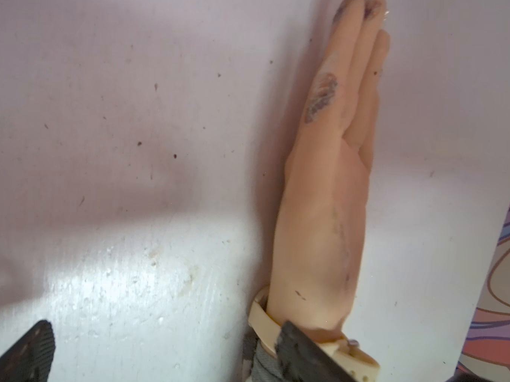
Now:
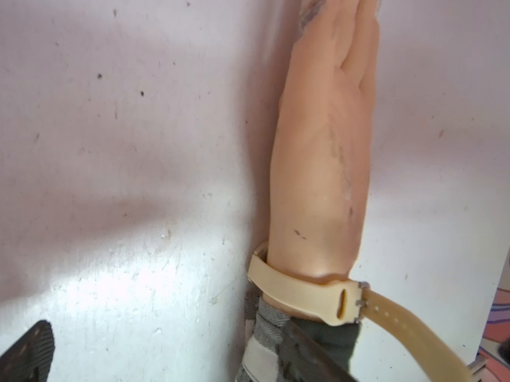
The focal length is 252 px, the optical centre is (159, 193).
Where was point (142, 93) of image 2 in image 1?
[175, 155]
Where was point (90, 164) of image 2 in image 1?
[126, 221]
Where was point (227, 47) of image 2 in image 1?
[251, 111]
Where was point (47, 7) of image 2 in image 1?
[98, 85]
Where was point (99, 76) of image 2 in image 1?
[139, 143]
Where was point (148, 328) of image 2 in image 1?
[167, 364]
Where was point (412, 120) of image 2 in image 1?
[407, 163]
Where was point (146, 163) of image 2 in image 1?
[175, 217]
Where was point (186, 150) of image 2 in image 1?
[210, 203]
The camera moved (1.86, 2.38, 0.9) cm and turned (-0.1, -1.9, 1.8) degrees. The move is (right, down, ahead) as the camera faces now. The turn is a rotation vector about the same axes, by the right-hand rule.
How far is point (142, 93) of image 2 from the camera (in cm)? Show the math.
Match in image 1: (175, 155)
Lens distortion: small, but non-square pixels can throw off triangulation
Estimated depth ≈ 11.0 cm
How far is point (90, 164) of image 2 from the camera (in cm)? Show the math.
Match in image 1: (126, 221)
Lens distortion: small
Corrected for the turn = (126, 221) rotated by (0.1, 1.9, -1.8) degrees = (135, 221)
Shift in y = 221 - 164 = 57 px
Pixels from centre = 221 - 193 = 28 px
Depth = (focal length * move down - pixels from centre * move ahead) / shift = (252 * 2.38 - 28 * 0.9) / 57 = (599.76 - 25.2) / 57 = 574.56 / 57 = 10.1 cm
